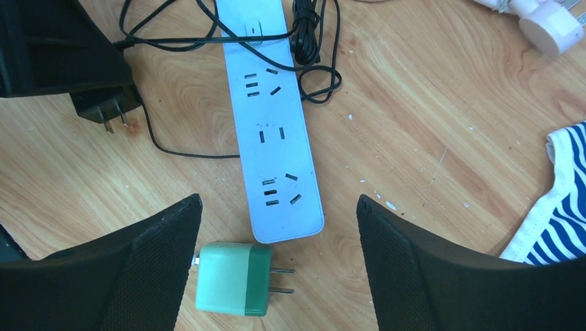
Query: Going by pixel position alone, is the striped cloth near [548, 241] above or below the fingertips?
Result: below
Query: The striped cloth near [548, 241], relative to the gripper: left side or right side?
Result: right
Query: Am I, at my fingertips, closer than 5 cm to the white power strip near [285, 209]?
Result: yes
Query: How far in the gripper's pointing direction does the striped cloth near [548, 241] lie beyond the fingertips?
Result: 0.009 m
